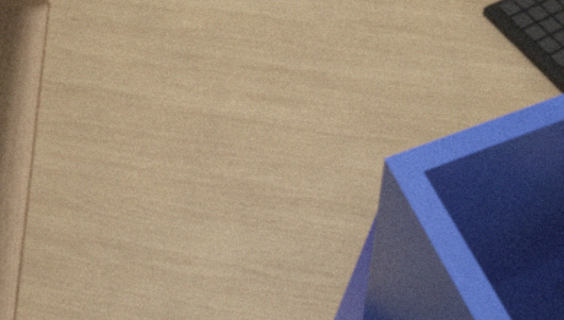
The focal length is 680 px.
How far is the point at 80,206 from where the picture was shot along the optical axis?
573 millimetres

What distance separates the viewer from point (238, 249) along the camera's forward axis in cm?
54.5

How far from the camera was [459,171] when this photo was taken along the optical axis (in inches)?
13.11

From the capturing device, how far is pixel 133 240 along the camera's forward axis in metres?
0.55

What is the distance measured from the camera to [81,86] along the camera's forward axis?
0.64m

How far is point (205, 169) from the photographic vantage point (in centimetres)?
58.7

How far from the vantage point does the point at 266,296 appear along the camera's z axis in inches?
20.60

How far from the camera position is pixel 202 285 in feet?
1.74

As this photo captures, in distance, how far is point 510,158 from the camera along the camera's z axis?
1.130ft
